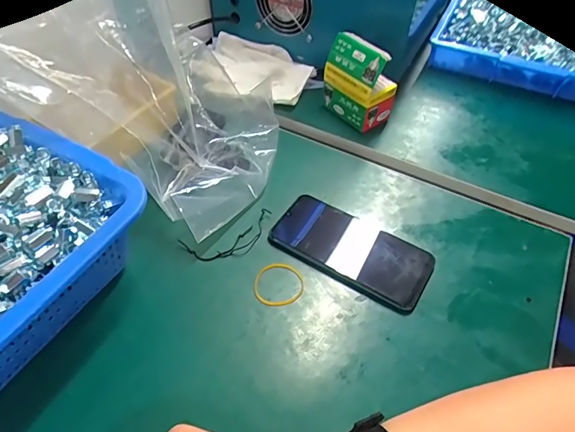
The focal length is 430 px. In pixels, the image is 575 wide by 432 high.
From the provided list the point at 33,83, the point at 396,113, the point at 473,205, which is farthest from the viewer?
the point at 396,113

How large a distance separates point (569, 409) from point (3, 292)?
371 mm

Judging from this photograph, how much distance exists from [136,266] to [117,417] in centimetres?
13.7

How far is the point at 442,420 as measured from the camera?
0.905 ft

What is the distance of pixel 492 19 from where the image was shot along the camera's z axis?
0.69 meters

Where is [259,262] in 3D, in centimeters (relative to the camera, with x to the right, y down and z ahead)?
(-2.8, 4.6, 42.0)

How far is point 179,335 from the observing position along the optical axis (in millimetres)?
370

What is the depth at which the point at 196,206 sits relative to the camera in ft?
1.36

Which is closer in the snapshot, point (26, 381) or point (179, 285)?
point (26, 381)

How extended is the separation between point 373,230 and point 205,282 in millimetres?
182

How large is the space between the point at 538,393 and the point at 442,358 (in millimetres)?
85

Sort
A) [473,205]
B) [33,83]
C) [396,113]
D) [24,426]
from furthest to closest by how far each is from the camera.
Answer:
[396,113]
[473,205]
[33,83]
[24,426]

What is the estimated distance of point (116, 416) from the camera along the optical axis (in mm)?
326

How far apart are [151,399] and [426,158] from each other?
40.2 centimetres

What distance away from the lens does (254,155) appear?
498mm

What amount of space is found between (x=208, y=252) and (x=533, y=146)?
1.396ft

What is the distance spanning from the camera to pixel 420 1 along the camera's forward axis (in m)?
0.71

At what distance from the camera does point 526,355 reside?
35.2 cm

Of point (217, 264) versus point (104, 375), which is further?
point (217, 264)

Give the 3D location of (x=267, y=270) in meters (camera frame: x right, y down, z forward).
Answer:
(-0.019, 0.053, 0.413)

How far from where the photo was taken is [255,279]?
40.7cm

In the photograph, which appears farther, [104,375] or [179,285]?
[179,285]

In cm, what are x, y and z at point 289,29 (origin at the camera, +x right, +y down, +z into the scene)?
(0.3, -26.0, 59.5)
